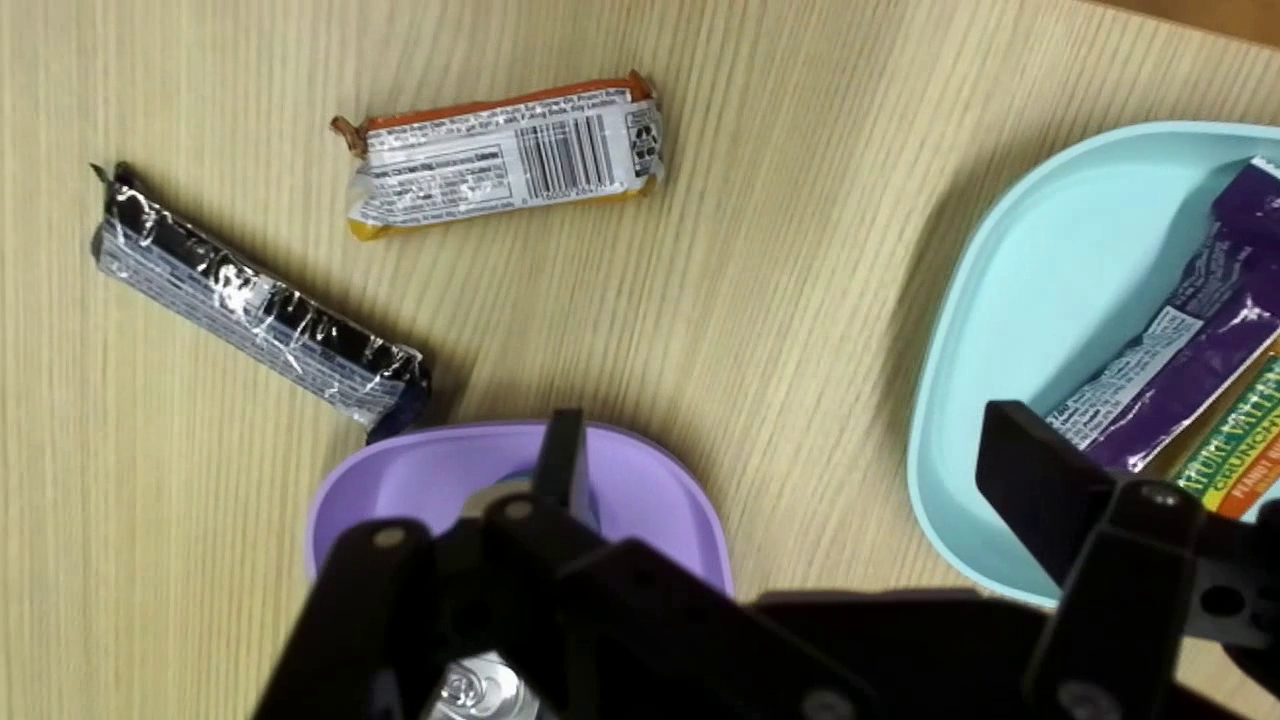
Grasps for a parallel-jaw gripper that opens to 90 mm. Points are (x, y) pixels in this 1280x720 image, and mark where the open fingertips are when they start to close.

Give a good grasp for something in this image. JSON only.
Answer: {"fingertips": [[477, 71], [509, 236]]}

